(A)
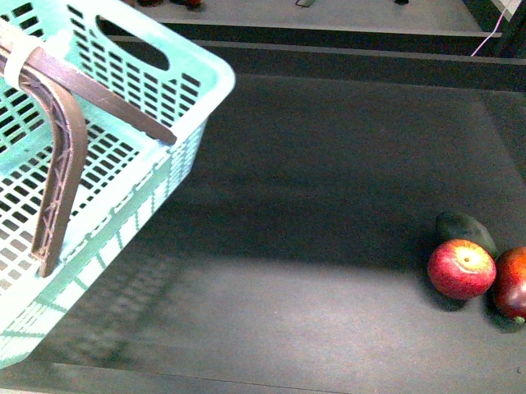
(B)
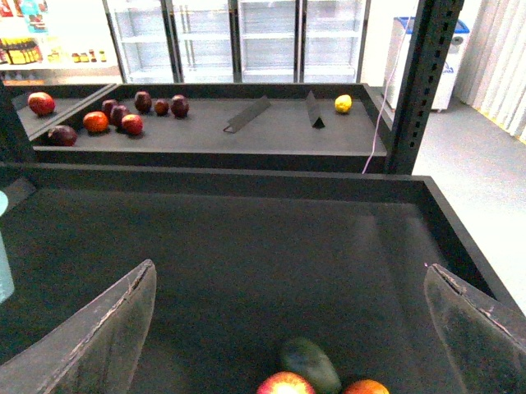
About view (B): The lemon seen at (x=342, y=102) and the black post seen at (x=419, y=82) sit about 26.9 inches from each other.
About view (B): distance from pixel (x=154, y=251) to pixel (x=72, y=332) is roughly 26.2 inches
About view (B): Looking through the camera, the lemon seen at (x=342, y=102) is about 53.9 inches away.
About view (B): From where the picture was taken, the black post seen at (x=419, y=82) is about 27.6 inches away.
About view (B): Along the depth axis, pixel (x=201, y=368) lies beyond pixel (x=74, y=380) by 16.6 inches.
